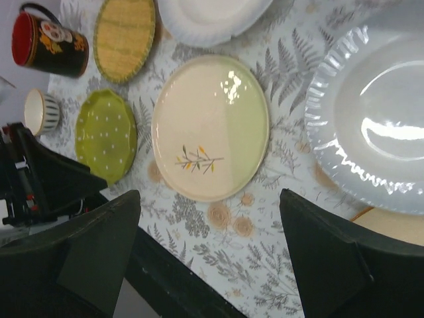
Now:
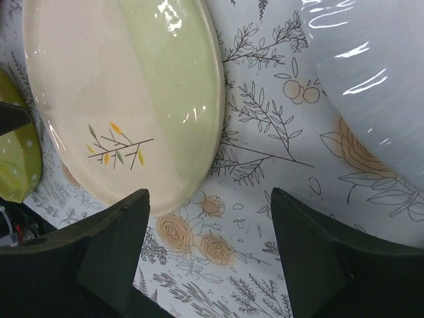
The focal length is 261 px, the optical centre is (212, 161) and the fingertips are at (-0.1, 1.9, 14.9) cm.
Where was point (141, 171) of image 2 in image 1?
[210, 175]
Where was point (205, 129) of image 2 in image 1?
[254, 157]
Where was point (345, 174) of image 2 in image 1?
[316, 186]
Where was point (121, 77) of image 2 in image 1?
[214, 124]
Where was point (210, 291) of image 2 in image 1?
[232, 255]
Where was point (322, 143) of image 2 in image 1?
[308, 171]
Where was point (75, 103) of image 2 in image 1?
[178, 132]
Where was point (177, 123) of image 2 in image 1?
[239, 152]
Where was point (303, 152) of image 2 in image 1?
[299, 174]
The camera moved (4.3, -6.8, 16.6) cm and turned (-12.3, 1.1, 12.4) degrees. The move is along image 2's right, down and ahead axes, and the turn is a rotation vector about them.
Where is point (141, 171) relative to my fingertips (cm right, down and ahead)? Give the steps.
In image 1: (210, 175)
Lens distortion: small
Without the rotation = (210, 175) rotated by (12.3, -1.1, -12.4) degrees = (202, 120)
Shift in x = 202 - 141 = 61 px
Pixels from centre = 202 - 212 = -10 px
Depth = (focal length × move right - pixels from centre × move ahead) / shift = (261 × 4.3 - (-10) × 16.6) / 61 = (1122.3 - (-166)) / 61 = 1288.3 / 61 = 21.1 cm
Right of the camera = (x - centre x) × depth / focal length = (141 - 212) × 21.1 / 261 = -5.7 cm
Down from the camera = (y - centre y) × depth / focal length = (171 - 161) × 21.1 / 261 = 0.8 cm
From the fingertips = (right, down, depth) - fingertips = (-5.7, 0.8, 21.1) - (-0.1, 1.9, 14.9) = (-5.6, -1.1, 6.2) cm
Would closing now pinch that exact spot? no
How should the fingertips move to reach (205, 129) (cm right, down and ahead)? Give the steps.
In image 1: (254, 157)
Lens distortion: small
Without the rotation = (254, 157) rotated by (12.3, -1.1, -12.4) degrees = (242, 92)
Shift in x = 242 - 205 = 37 px
Pixels from centre = 242 - 212 = 30 px
Depth = (focal length × move right - pixels from centre × move ahead) / shift = (261 × 4.3 - 30 × 16.6) / 37 = (1122.3 - 498) / 37 = 624.3 / 37 = 16.9 cm
Right of the camera = (x - centre x) × depth / focal length = (205 - 212) × 16.9 / 261 = -0.5 cm
Down from the camera = (y - centre y) × depth / focal length = (129 - 161) × 16.9 / 261 = -2.1 cm
From the fingertips = (right, down, depth) - fingertips = (-0.5, -2.1, 16.9) - (-0.1, 1.9, 14.9) = (-0.4, -4.0, 2.0) cm
Would closing now pinch that exact spot? no
